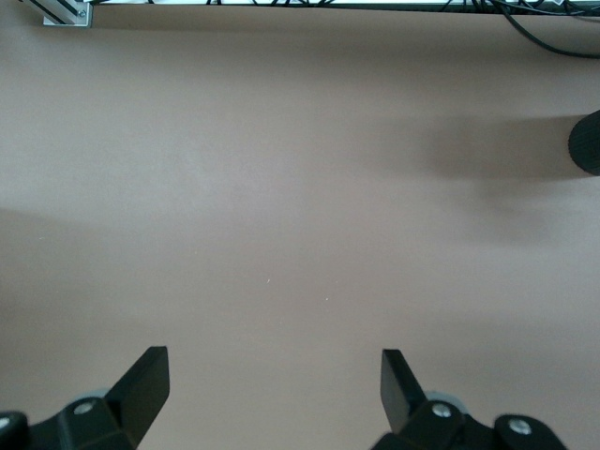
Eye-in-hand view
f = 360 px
Depth reading at the spot at 37,333 (centimeters)? Digits only. 63.1
Given 30 cm, is the spot at 292,313 nearer the camera than that? nope
What's the depth to the spot at 24,145 (centimeters)? Digits only. 63.3
Estimate the true distance between the spot at 353,216 and the spot at 292,313. Give it in centimeters. Digits only. 18.6
